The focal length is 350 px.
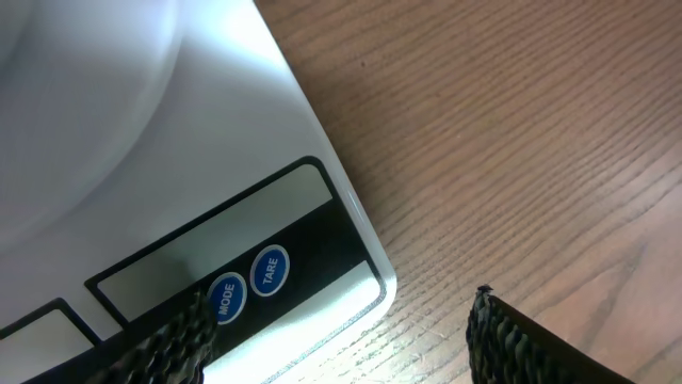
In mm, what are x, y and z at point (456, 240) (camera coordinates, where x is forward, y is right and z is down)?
(142, 46, 20)

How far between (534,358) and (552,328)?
11.3 centimetres

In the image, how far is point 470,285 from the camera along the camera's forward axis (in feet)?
0.476

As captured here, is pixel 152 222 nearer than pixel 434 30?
Yes

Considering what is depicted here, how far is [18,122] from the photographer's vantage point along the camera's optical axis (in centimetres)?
6.6

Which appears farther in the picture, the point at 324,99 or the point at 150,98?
the point at 324,99

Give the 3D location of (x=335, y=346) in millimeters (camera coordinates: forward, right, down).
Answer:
(112, -3, 50)

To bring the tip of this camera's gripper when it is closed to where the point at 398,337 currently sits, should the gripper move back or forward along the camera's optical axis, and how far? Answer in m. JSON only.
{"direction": "forward", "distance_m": 0.040}

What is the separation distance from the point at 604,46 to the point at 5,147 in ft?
0.736

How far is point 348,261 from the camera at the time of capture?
110 mm

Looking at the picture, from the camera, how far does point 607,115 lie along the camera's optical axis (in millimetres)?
167

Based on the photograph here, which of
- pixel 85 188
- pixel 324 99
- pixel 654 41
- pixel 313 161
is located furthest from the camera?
pixel 654 41

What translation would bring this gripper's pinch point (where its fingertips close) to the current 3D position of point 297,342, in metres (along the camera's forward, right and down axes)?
(0.012, -0.013, 0.013)

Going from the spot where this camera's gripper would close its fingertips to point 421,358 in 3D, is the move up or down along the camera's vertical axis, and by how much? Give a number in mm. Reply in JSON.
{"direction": "down", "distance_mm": 33}

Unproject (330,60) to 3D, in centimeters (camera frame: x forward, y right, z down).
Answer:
(12.4, -0.5, -4.7)

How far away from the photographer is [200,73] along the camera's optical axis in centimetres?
9.0

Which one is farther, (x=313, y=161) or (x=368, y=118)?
(x=368, y=118)

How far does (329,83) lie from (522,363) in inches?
3.96

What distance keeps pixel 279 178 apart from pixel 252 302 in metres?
0.037

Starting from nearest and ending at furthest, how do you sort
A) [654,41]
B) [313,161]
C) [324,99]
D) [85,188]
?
1. [85,188]
2. [313,161]
3. [324,99]
4. [654,41]

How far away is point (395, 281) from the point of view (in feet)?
0.389

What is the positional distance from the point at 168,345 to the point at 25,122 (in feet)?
0.178

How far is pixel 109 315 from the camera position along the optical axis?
88mm

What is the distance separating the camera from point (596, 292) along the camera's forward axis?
6.62 inches

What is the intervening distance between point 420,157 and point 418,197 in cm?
1.6

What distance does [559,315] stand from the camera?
0.161 metres

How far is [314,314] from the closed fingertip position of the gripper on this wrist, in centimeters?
1.6
